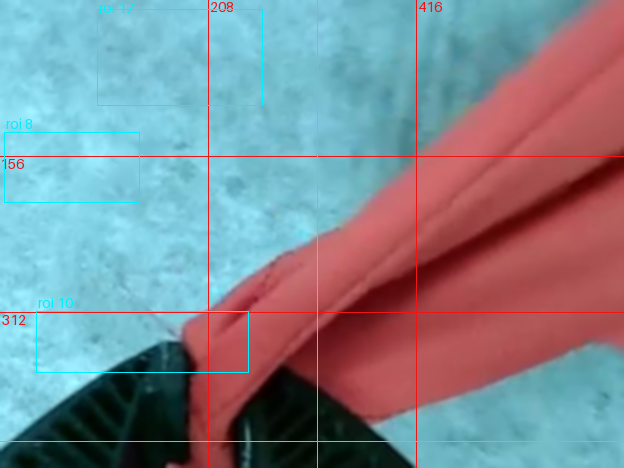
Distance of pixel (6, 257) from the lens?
About 19.4 centimeters
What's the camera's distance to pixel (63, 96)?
About 18.1 centimeters
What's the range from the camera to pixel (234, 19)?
About 17.3 centimeters
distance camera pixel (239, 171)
About 18.3 centimeters
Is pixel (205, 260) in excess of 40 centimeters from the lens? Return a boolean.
False
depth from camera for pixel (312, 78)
About 17.6 centimeters
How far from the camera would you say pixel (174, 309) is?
About 19.4 centimeters
